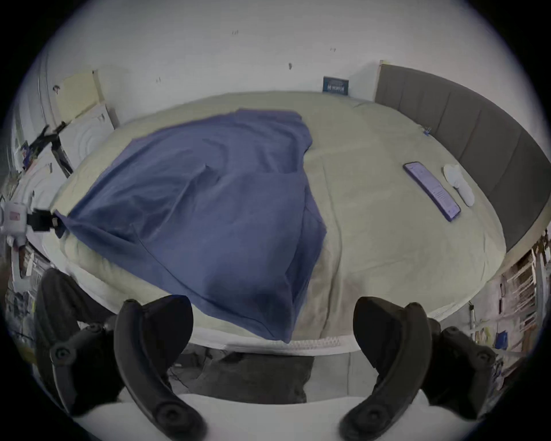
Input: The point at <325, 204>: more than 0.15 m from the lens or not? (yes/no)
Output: Yes.
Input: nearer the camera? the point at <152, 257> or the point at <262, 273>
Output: The point at <262, 273> is closest.
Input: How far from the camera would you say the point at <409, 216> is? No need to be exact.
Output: It's about 0.20 m away.
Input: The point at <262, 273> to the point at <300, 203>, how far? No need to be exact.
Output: It comes to 0.11 m.
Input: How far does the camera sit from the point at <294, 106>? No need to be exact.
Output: 0.50 m or so.
